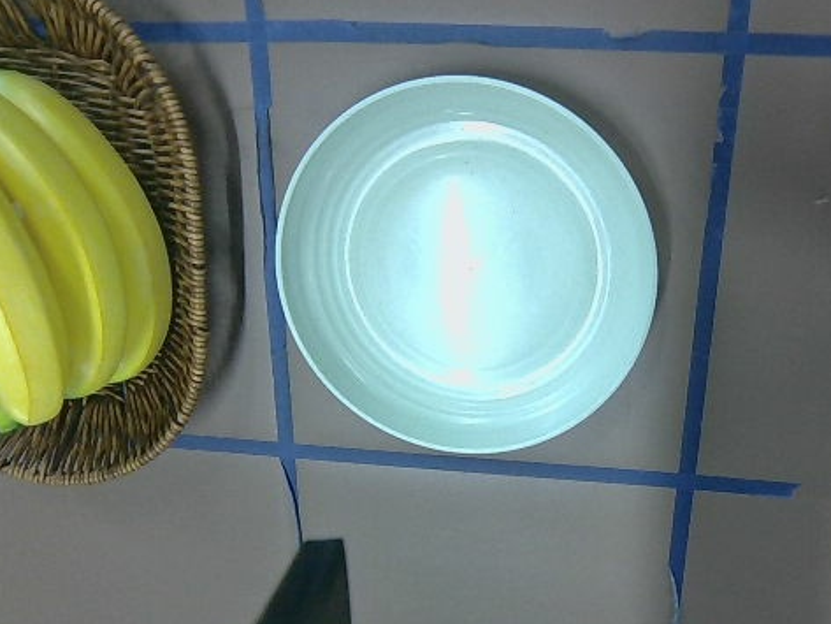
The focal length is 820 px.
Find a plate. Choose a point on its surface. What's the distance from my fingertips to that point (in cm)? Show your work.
Where the fingertips would meet: at (592, 555), depth ≈ 15.9 cm
Plate: at (468, 252), depth ≈ 43.4 cm
Forward = object depth - fingertip depth = 43.4 - 15.9 = 27.5 cm
Right of the fingertips ≈ -4.6 cm
Down from the fingertips ≈ -9.4 cm
Distance = √(forward² + right² + down²) = √(27.5² + (-4.6)² + (-9.4)²) = 29.4 cm
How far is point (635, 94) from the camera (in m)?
0.41
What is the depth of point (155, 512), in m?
0.52
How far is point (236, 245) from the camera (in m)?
0.45
